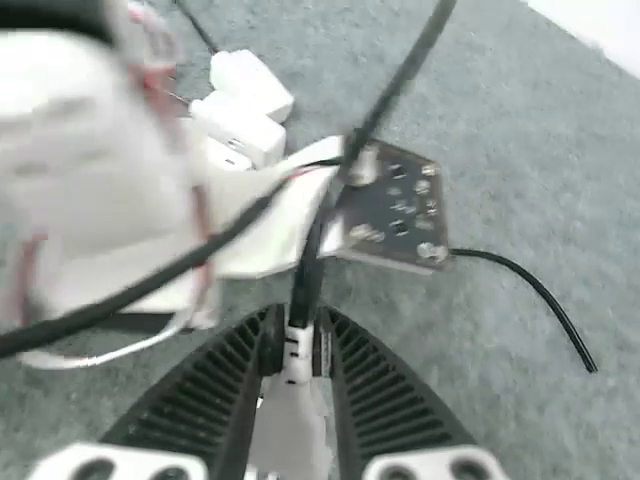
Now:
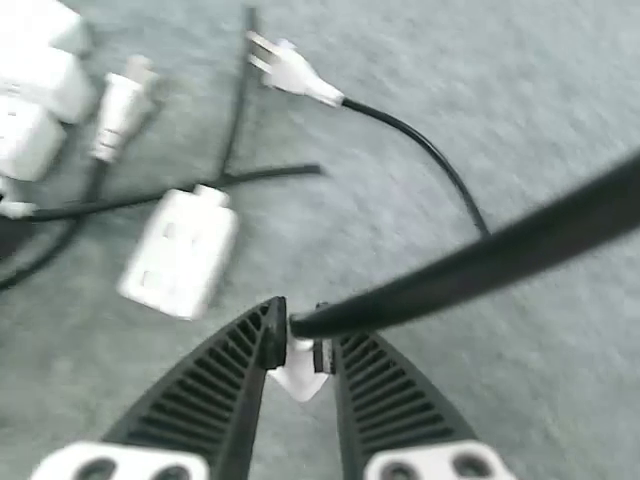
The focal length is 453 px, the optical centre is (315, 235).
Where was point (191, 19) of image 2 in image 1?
[352, 97]
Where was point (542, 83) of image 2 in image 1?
out of view
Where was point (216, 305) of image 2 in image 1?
hidden
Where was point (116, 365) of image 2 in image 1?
hidden
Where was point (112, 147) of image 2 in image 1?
[272, 188]
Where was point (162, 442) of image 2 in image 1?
on the gripper
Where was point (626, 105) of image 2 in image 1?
out of view
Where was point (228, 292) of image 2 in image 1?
hidden
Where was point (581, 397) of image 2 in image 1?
out of view
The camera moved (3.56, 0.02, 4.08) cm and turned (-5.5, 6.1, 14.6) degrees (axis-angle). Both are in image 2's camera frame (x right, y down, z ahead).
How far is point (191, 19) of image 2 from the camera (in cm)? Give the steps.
Match in image 1: (352, 97)
Lens distortion: small
Without the rotation = (352, 97) rotated by (5.5, -6.1, -14.6) degrees = (262, 49)
Shift in x = 262 − 191 = 71 px
Pixels from centre = 262 − 315 = -53 px
Depth = (focal length × move right − pixels from centre × move ahead) ÷ shift = (453 × 3.56 − (-53) × 4.08) ÷ 71 = (1612.68 − (-216.24)) ÷ 71 = 1828.92 ÷ 71 = 25.8 cm
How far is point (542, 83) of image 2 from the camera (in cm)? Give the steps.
Match in image 1: out of view, so can't triangulate
Depth by eye ≈ 28.6 cm
